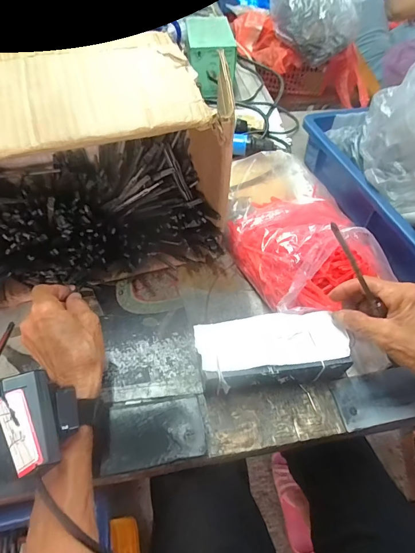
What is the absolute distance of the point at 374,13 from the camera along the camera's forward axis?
3.845ft

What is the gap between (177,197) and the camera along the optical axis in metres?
0.434

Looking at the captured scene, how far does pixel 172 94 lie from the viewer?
0.954 ft

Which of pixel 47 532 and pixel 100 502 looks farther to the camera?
pixel 100 502

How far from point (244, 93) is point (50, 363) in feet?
2.187

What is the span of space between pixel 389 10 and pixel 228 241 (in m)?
1.240

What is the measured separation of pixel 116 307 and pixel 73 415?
0.174 m

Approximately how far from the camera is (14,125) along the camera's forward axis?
0.260 m

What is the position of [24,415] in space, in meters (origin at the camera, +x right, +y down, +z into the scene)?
(-0.127, 0.097, 0.238)

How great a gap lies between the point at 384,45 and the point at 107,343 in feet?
4.616

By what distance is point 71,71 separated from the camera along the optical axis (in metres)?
0.287

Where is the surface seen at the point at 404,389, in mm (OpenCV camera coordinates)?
(210, 121, 365)

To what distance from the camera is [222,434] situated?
33.7 centimetres

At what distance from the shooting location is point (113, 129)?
270mm

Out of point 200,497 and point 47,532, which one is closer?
point 47,532

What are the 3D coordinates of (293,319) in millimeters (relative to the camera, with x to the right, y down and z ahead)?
(92, 46, 362)

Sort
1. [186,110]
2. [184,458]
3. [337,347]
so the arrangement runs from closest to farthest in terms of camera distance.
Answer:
[186,110] < [184,458] < [337,347]

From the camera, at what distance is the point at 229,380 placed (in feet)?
1.073

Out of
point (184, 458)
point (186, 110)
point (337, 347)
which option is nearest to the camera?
point (186, 110)

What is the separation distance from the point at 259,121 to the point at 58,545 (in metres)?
0.669

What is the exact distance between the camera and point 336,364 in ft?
1.118

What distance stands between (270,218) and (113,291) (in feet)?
0.718

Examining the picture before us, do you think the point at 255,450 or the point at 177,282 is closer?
the point at 255,450
